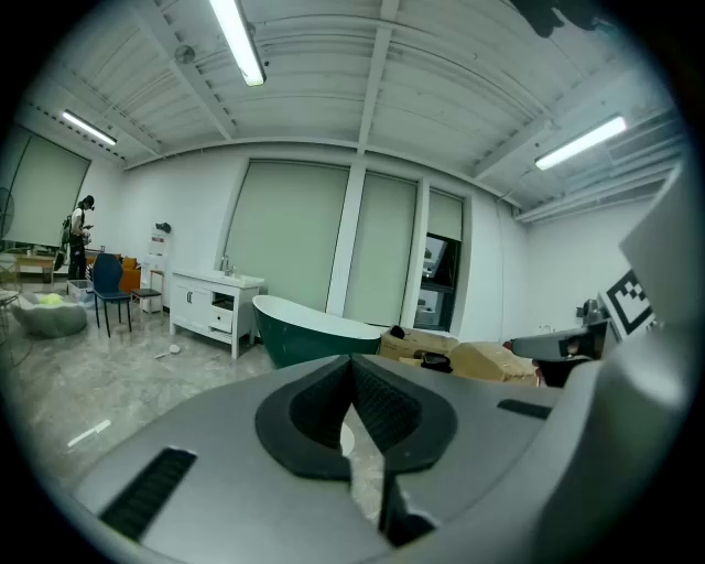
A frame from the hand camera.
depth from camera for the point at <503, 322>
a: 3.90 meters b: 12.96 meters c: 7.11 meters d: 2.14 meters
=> d
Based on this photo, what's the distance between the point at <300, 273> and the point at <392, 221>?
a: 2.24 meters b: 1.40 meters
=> b
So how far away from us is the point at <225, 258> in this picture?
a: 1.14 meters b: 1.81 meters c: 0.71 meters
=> b
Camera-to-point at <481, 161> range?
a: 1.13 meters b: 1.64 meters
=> b
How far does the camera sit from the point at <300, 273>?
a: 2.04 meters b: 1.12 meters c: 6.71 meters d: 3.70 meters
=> a
